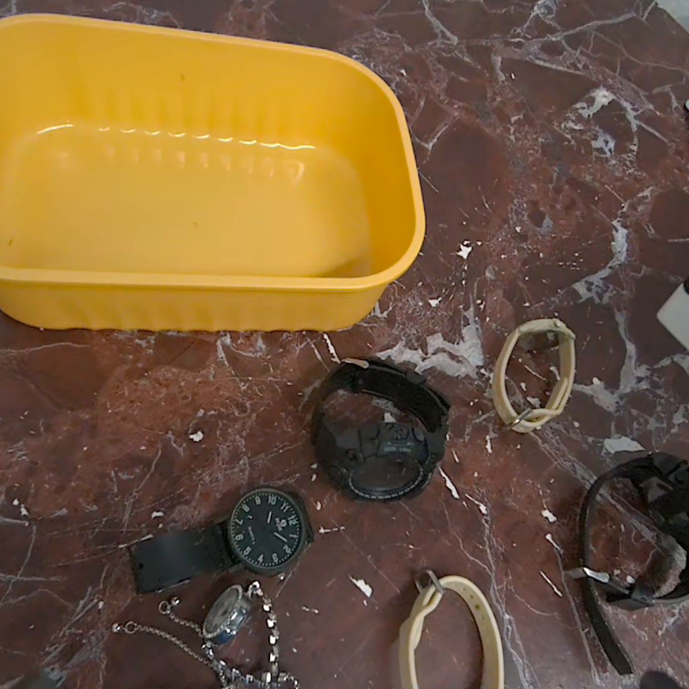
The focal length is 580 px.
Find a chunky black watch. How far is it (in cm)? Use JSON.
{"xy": [262, 538], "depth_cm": 28.3}
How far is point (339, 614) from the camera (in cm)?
28.7
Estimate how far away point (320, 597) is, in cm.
28.8
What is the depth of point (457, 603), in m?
0.302
